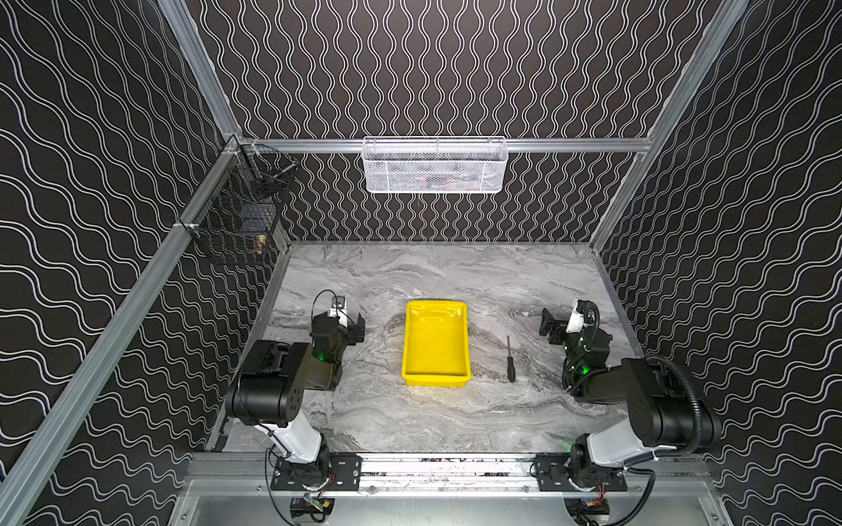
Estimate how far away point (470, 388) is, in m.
0.89
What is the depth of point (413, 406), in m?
0.86
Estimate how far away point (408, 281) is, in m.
1.12
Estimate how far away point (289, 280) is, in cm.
113.8
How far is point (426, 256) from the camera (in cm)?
119.2
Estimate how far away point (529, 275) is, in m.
1.13
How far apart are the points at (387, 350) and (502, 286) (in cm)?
44.2
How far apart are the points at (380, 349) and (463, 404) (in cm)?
28.0
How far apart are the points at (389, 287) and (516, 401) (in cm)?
52.2
